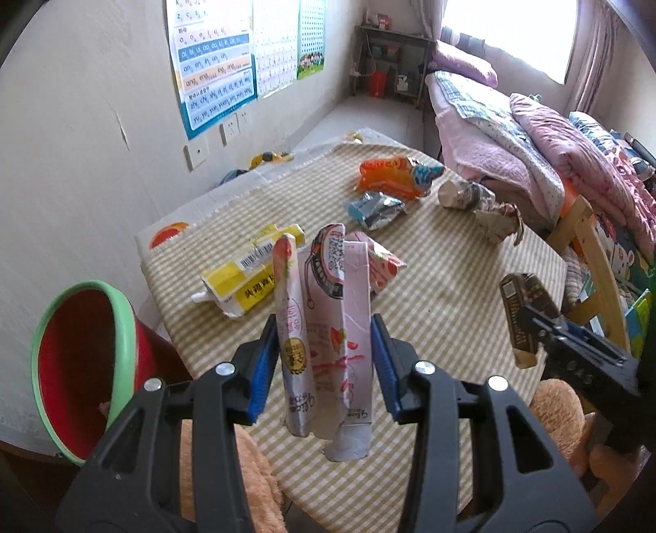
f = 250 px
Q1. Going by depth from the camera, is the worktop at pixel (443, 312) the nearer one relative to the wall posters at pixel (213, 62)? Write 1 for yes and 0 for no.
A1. 1

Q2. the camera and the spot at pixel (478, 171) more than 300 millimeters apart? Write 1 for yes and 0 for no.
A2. 1

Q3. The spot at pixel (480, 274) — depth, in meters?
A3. Around 0.297 meters.

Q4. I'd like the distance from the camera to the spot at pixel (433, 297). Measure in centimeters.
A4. That's 27.4 centimeters.

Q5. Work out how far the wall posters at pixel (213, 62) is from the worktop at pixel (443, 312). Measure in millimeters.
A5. About 853 millimeters, straight-line.

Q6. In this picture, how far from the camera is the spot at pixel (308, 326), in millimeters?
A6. The depth is 100 millimeters.

